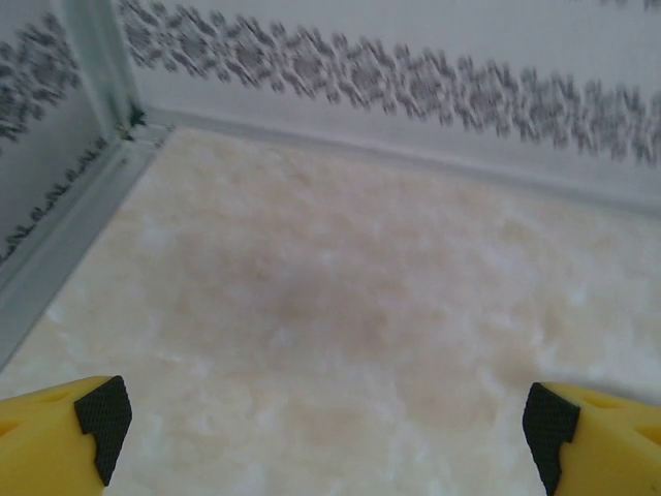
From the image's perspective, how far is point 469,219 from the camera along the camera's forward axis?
392 millimetres

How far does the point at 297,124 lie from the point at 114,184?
0.662ft

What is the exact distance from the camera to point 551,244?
380 millimetres

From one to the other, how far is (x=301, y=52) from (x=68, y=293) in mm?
297

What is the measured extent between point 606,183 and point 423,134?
0.202 meters

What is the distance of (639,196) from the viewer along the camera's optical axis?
1.412 ft

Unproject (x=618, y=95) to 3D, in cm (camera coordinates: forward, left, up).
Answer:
(36.7, -26.9, 14.2)

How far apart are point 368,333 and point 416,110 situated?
0.242 metres

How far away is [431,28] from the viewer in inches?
13.95

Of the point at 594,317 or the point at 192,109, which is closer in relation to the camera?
the point at 594,317

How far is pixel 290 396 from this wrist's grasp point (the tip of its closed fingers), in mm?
193

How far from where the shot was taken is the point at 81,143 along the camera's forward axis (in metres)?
0.430

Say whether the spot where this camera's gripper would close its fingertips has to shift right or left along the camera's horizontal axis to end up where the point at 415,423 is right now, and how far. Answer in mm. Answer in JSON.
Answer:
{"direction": "right", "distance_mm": 61}

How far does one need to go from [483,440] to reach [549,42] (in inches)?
12.83

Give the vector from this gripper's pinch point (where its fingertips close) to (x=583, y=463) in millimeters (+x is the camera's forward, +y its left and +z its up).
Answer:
(-19, -47, -5)

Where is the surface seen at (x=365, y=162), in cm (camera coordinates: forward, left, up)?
(43.1, -4.4, 9.4)

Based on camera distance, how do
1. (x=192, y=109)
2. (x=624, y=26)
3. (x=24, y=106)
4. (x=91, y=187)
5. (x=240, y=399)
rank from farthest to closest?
(x=192, y=109) > (x=91, y=187) > (x=24, y=106) > (x=624, y=26) > (x=240, y=399)

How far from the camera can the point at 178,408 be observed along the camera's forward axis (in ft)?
0.864

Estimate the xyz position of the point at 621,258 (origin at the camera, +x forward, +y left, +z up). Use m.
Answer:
(0.377, -0.279, -0.007)

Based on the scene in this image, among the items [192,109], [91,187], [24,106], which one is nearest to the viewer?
[24,106]

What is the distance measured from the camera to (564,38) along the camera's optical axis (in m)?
0.340

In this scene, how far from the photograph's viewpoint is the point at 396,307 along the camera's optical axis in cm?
32.5

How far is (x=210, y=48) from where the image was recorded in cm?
40.7

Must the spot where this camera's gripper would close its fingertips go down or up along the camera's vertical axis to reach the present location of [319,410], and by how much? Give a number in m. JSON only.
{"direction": "down", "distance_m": 0.072}

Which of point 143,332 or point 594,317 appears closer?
point 143,332

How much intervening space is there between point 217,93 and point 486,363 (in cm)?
38.1

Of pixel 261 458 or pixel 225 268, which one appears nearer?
pixel 261 458
